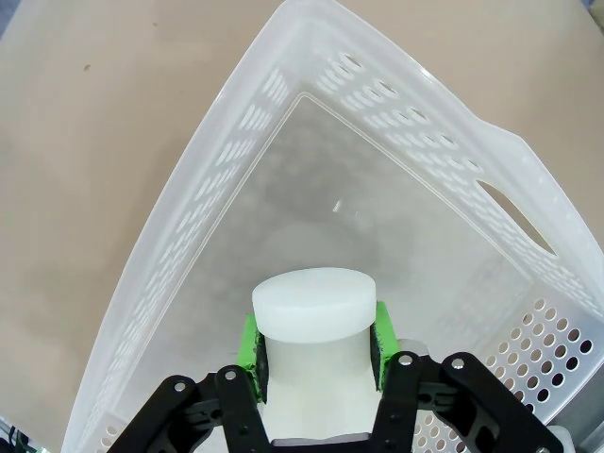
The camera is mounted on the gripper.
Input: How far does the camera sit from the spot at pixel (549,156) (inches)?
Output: 6.2 inches
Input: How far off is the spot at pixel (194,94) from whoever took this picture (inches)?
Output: 5.7 inches
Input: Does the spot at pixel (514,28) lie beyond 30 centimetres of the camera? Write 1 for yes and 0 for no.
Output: 0
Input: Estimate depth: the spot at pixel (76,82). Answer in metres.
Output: 0.138 metres
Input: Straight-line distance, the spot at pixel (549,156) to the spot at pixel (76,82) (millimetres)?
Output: 261 millimetres
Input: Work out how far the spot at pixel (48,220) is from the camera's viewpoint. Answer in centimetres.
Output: 16.0 centimetres
